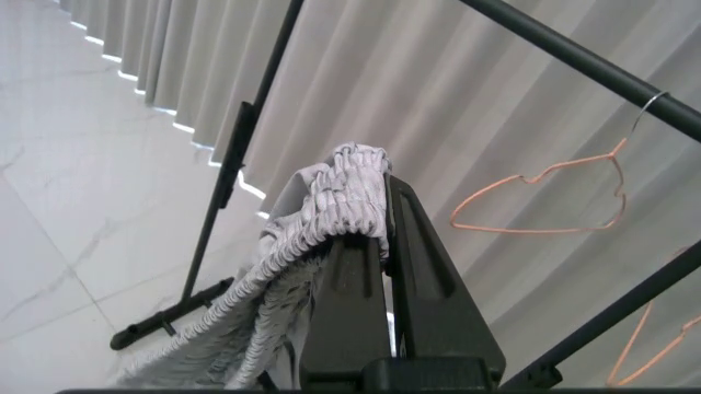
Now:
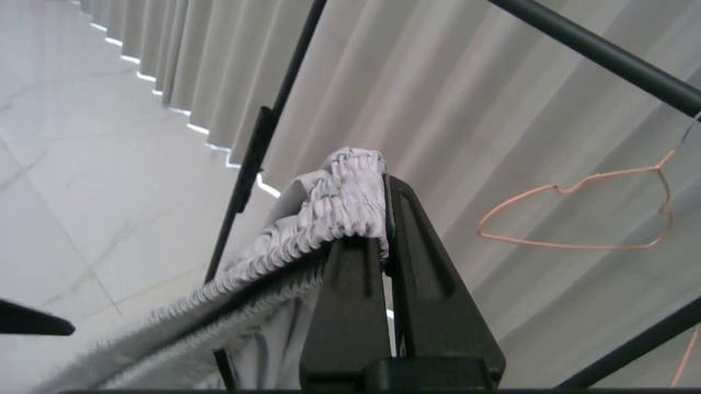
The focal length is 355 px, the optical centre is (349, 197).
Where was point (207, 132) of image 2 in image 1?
[193, 131]
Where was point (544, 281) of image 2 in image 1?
[521, 273]
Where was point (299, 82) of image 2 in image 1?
[282, 81]
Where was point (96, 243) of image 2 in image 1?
[77, 242]
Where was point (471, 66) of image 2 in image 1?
[449, 65]
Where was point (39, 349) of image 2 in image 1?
[18, 348]
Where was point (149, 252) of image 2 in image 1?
[131, 250]
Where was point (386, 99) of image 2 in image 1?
[367, 97]
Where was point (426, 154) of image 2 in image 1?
[407, 151]
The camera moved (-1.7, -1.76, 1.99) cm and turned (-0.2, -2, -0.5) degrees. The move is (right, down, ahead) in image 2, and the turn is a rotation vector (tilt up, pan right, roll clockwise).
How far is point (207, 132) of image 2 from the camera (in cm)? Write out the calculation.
In image 1: (193, 131)
Lens distortion: small
Corrected for the turn = (193, 131) rotated by (0.2, 2, 0.5) degrees = (208, 129)
Disparity in y = 129 − 132 = -3 px, too small to triangulate
Depth ≈ 186.5 cm
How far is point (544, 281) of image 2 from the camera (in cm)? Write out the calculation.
In image 1: (521, 273)
Lens distortion: small
Corrected for the turn = (521, 273) rotated by (0.2, 2, 0.5) degrees = (536, 275)
Disparity in x = 536 − 544 = -8 px, too small to triangulate
Depth ≈ 108.5 cm
